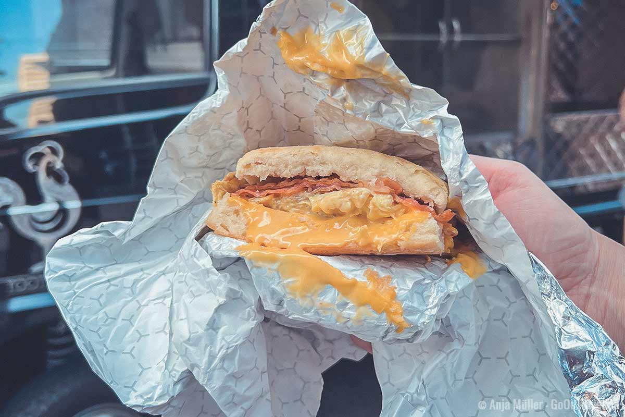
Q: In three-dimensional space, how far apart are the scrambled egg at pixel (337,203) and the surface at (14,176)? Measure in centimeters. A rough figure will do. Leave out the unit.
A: 20
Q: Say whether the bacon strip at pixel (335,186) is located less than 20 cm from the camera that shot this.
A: No.
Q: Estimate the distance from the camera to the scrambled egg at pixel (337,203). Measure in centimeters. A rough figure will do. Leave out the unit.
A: 31
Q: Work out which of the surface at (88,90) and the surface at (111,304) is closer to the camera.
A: surface at (111,304)
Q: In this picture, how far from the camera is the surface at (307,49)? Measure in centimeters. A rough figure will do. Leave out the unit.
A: 31
